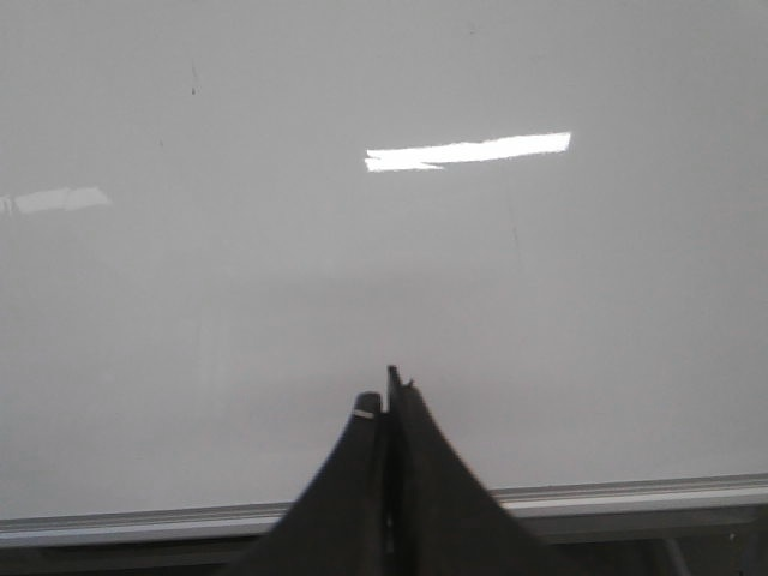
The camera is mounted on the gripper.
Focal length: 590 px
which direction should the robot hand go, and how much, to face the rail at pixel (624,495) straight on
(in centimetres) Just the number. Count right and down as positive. [+14.3, +17.9]
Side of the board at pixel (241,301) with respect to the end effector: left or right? left
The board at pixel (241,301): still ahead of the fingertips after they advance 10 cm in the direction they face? Yep.
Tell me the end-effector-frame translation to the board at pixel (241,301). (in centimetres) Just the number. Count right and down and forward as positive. [-8.7, +6.8, +22.6]
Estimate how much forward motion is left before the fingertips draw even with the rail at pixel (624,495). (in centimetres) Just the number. 19.2
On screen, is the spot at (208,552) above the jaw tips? Nope.
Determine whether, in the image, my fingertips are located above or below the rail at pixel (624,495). Above.
